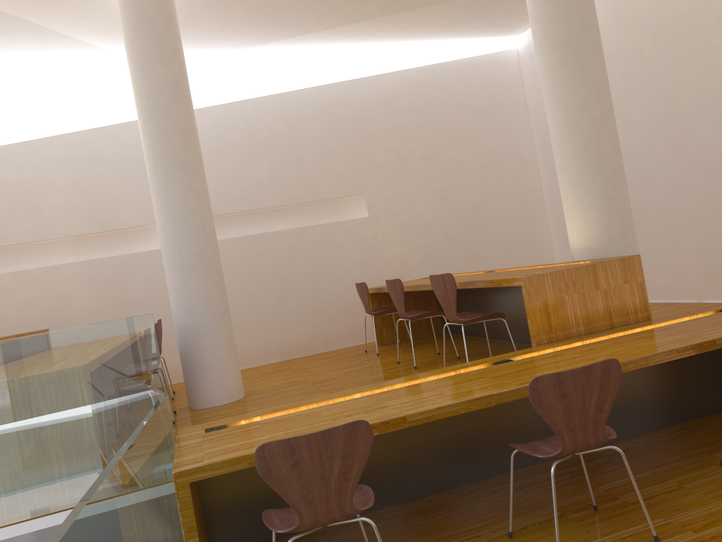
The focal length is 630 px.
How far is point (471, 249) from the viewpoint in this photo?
24.0ft

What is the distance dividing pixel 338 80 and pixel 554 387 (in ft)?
18.4

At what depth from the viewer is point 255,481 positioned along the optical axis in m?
2.92

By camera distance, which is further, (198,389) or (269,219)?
(269,219)

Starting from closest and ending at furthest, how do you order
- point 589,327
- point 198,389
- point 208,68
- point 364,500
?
point 364,500 < point 589,327 < point 198,389 < point 208,68

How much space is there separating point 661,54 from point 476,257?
283 centimetres

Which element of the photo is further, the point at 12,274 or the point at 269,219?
the point at 269,219

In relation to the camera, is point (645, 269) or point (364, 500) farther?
point (645, 269)

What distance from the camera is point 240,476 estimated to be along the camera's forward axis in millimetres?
2903

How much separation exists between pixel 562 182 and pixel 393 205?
3014 mm

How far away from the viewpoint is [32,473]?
8.77 ft

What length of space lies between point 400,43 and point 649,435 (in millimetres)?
5085

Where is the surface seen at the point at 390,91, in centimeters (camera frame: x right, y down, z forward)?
(33, -205, 713)

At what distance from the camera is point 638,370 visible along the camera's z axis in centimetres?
349

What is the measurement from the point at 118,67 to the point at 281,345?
3.28 meters

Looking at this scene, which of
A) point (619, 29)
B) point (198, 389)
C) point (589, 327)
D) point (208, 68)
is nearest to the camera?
point (589, 327)

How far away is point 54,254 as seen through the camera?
6.34 metres

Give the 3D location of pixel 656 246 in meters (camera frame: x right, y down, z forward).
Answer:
(2.80, -0.23, 5.93)

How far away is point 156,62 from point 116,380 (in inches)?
109

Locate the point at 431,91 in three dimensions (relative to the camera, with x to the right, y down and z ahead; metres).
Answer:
(0.82, -2.09, 7.27)

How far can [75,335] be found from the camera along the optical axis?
2.76 m

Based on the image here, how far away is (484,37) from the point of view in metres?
7.29

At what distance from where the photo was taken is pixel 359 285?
594 cm
